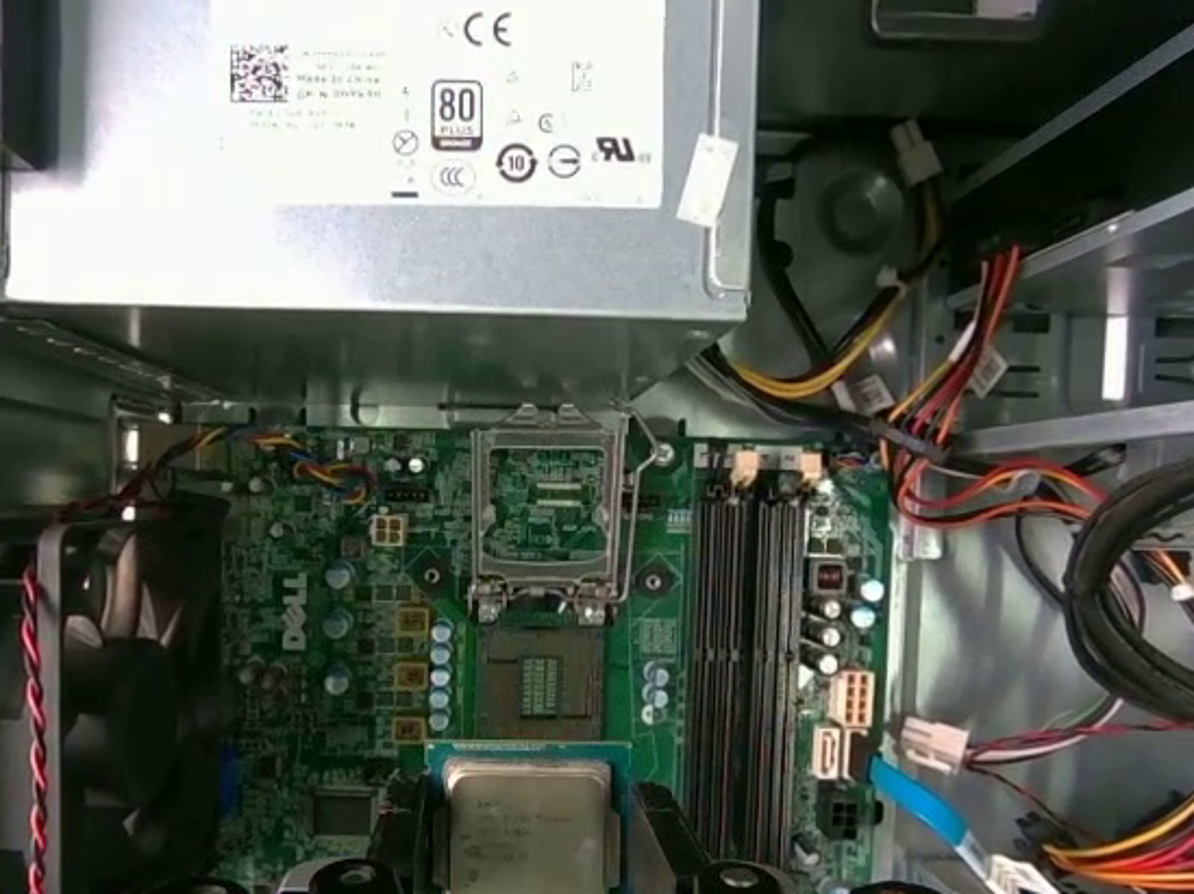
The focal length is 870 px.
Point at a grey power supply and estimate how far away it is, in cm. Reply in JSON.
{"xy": [453, 151], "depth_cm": 14.7}
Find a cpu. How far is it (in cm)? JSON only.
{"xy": [525, 849], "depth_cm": 15.7}
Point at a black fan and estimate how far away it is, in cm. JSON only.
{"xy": [129, 738], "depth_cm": 18.7}
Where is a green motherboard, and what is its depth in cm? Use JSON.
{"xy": [327, 651], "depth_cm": 29.3}
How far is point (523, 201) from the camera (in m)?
0.148
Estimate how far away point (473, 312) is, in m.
0.150
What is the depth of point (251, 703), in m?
0.293
